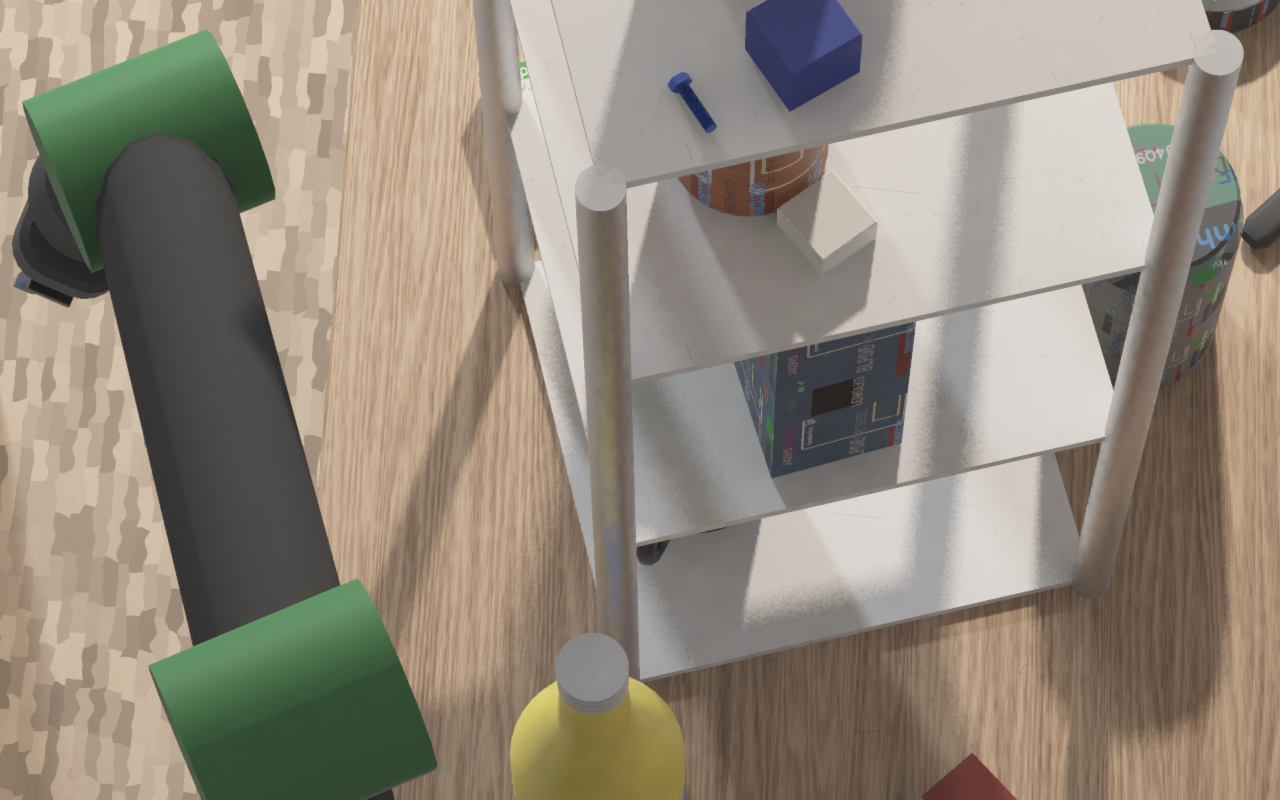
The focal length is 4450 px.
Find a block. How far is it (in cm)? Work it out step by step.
Position in the image: (802, 47)
Endpoints: (758, 67), (848, 16)
Apparent span = √((848 - 758)² + (67 - 16)²) = 103 px
Physical span ≈ 4.0 cm
Depth = focal length · physical span / apparent span = 4450 · 4.0 / 103 = 172.8 cm
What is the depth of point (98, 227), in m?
1.780
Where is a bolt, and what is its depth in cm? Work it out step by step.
Position in the image: (691, 100)
Endpoints: (674, 75), (716, 126)
Apparent span = √((716 - 674)² + (126 - 75)²) = 66 px
Physical span ≈ 2.5 cm
Depth = focal length · physical span / apparent span = 4450 · 2.5 / 66 = 168.6 cm
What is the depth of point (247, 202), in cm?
181.5
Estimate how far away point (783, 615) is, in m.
2.148
